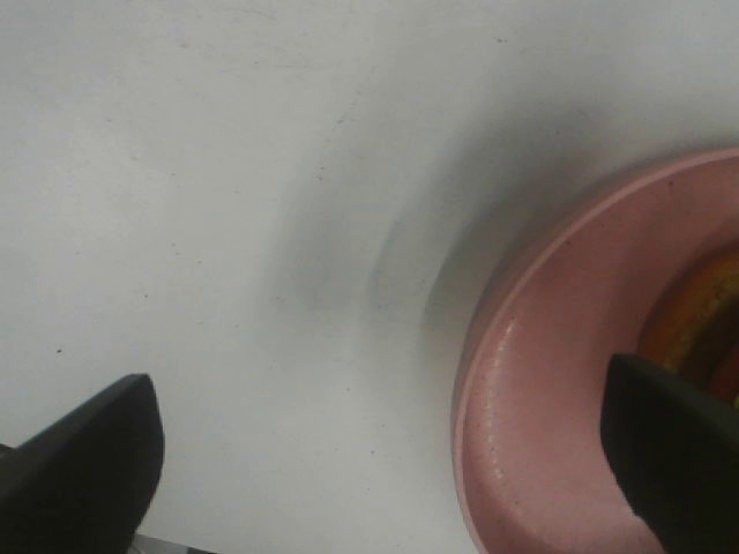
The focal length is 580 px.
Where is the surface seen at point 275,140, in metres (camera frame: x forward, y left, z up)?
(0.197, 0.032, 0.040)

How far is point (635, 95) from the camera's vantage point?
0.691ft

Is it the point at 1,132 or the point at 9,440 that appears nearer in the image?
the point at 9,440

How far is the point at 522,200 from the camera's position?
0.215 metres

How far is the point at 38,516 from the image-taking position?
8.2 cm

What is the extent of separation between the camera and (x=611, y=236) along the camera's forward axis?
0.706 feet

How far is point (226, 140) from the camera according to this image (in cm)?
19.5

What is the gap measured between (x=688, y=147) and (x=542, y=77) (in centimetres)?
6.4

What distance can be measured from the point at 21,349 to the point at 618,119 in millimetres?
229

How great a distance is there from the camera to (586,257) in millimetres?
217

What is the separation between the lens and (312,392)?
22.1 centimetres

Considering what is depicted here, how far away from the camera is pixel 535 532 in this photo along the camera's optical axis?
0.244m

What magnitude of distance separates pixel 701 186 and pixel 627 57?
0.053m

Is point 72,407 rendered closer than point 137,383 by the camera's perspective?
Yes

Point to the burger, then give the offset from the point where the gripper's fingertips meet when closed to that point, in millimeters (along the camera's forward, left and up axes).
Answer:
[702,302], offset (92, -121, 14)

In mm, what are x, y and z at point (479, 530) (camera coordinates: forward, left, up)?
(233, -44, -110)

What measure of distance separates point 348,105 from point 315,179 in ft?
0.091

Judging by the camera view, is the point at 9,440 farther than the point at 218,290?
No
